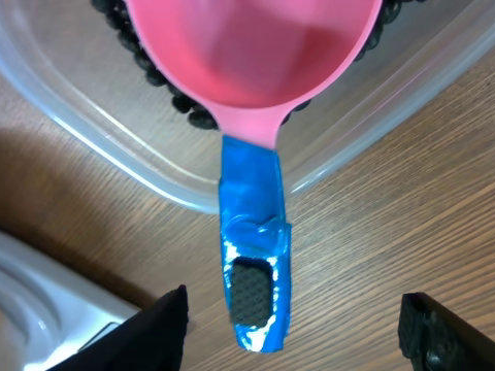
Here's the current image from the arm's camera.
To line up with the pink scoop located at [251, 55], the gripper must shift left.
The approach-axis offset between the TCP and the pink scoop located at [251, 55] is 4.2cm.
